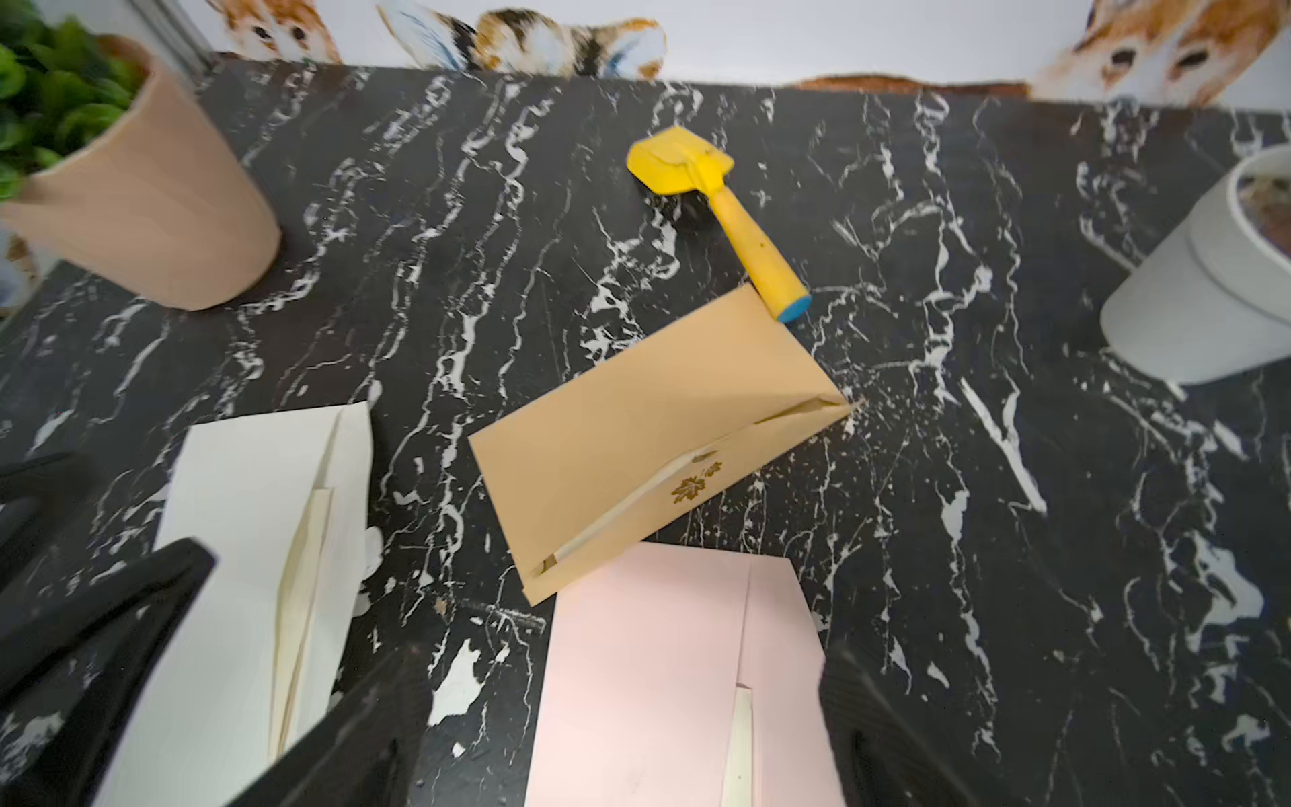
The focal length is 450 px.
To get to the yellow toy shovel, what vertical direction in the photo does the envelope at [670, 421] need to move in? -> up
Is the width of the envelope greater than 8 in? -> no
